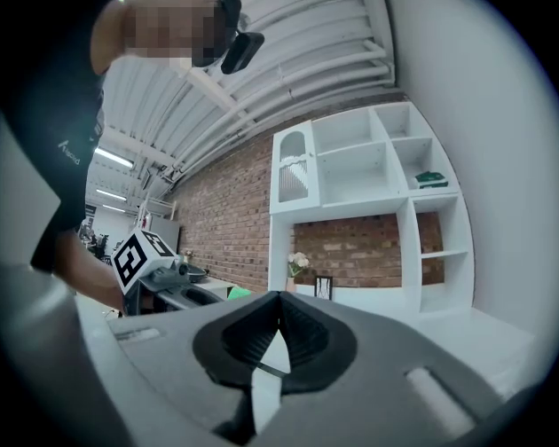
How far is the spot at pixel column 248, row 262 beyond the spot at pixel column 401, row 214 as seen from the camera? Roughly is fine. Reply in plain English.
The camera's distance to the spot at pixel column 248, row 262 is greater than its distance to the spot at pixel column 401, row 214 by 68 centimeters.
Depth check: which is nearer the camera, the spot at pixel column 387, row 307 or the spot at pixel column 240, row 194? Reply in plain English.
Between the spot at pixel column 387, row 307 and the spot at pixel column 240, row 194, the one more in the foreground is the spot at pixel column 387, row 307.
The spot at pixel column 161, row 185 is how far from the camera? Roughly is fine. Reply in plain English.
From the lens, the spot at pixel column 161, row 185 is about 290 centimeters away.
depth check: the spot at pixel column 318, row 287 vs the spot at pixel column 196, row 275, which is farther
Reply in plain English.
Between the spot at pixel column 318, row 287 and the spot at pixel column 196, row 275, the one lying at greater depth is the spot at pixel column 196, row 275.
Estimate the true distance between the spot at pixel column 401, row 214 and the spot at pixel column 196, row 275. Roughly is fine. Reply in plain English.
Measured point to point, the spot at pixel column 401, row 214 and the spot at pixel column 196, row 275 are 154 centimeters apart.
